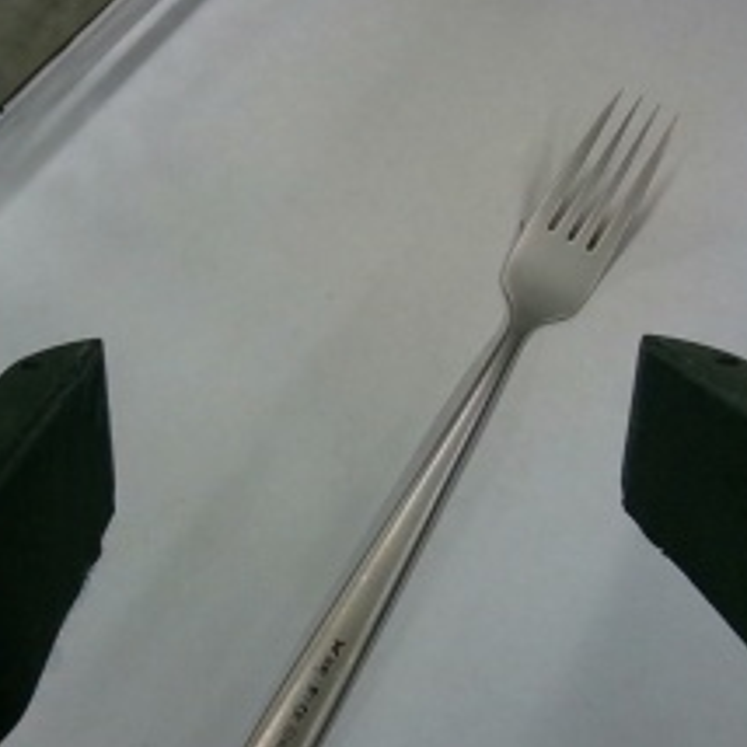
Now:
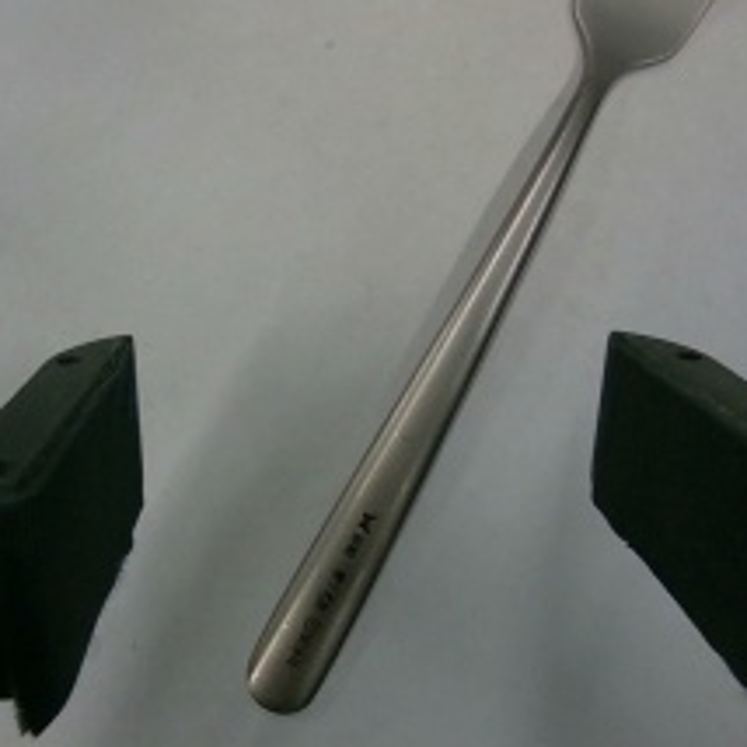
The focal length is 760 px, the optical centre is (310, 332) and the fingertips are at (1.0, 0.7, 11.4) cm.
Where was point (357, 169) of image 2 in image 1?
[344, 381]
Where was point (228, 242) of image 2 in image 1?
[247, 426]
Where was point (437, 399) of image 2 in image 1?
[397, 552]
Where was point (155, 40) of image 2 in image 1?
[207, 285]
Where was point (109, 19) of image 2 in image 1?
[177, 269]
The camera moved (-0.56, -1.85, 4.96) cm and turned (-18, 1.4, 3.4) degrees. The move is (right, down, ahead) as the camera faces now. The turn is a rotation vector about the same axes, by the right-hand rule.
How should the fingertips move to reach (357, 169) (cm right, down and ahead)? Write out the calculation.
Same point in image 1: (344, 381)
Lens distortion: small
Without the rotation = (344, 381) rotated by (18, -1.4, -3.4) degrees = (322, 137)
Shift in x = 322 - 357 = -35 px
Pixels from centre = 322 - 310 = 12 px
Depth = (focal length · move right - pixels from centre · move ahead) / shift = (760 · (-0.56) - 12 · 4.96) / (-35) = (-425.6 - 59.52) / (-35) = -485.12 / (-35) = 13.9 cm
Right of the camera = (x - centre x) · depth / focal length = (357 - 310) · 13.9 / 760 = 0.9 cm
Down from the camera = (y - centre y) · depth / focal length = (169 - 332) · 13.9 / 760 = -3.0 cm
From the fingertips = (right, down, depth) - fingertips = (0.9, -3.0, 13.9) - (1.0, 0.7, 11.4) = (-0.1, -3.7, 2.5) cm
Is that point where the fingertips would close? no
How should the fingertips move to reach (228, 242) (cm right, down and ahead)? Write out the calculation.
Same point in image 1: (247, 426)
Lens distortion: small
Without the rotation = (247, 426) rotated by (18, -1.4, -3.4) degrees = (226, 189)
Shift in y = 189 - 242 = -53 px
Pixels from centre = 189 - 332 = -143 px
Depth = (focal length · move down - pixels from centre · move ahead) / shift = (760 · (-1.85) - (-143) · 4.96) / (-53) = (-1406 - (-709.28)) / (-53) = -696.72 / (-53) = 13.1 cm
Right of the camera = (x - centre x) · depth / focal length = (228 - 310) · 13.1 / 760 = -1.4 cm
Down from the camera = (y - centre y) · depth / focal length = (242 - 332) · 13.1 / 760 = -1.6 cm
From the fingertips = (right, down, depth) - fingertips = (-1.4, -1.6, 13.1) - (1.0, 0.7, 11.4) = (-2.4, -2.3, 1.7) cm
Is that point where the fingertips would close? no
